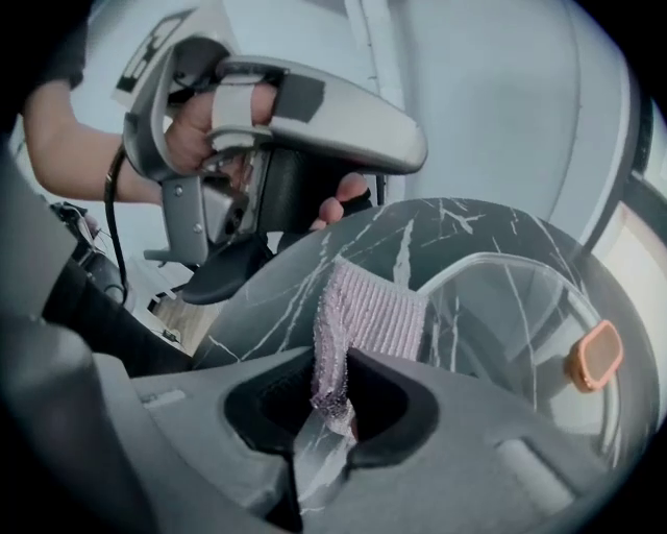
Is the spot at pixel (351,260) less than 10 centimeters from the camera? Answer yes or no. No
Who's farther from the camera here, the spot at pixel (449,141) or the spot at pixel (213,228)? The spot at pixel (449,141)
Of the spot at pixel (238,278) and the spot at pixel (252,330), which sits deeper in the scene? The spot at pixel (238,278)
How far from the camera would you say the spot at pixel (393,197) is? Roughly 71.3 centimeters
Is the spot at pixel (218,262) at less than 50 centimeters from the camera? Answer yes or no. No
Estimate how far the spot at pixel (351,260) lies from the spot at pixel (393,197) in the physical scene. Roughly 65.9 centimeters
